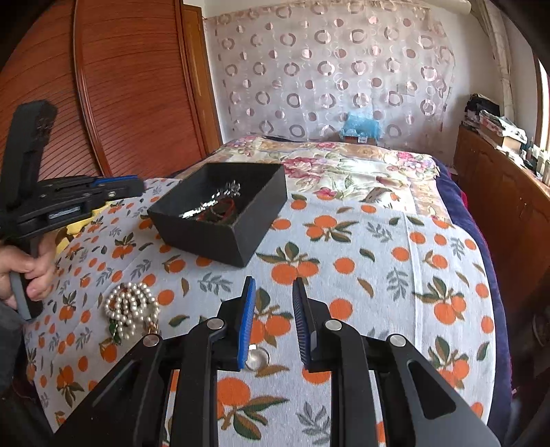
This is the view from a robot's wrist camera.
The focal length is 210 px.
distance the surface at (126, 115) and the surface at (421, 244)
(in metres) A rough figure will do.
From the surface at (126, 115) to the surface at (421, 244) it is 1.19 m.
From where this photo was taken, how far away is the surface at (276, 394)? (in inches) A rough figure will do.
The distance between the lens and the surface at (276, 394) is 5 in.
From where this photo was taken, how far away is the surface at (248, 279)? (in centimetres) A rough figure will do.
From the viewpoint of this photo, the surface at (248, 279) is 12 cm away.
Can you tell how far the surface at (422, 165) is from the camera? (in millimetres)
Measured from the camera, the surface at (422, 165) is 961 mm away.
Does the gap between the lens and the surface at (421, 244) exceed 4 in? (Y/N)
Y
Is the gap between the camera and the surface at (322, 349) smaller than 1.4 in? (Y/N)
N
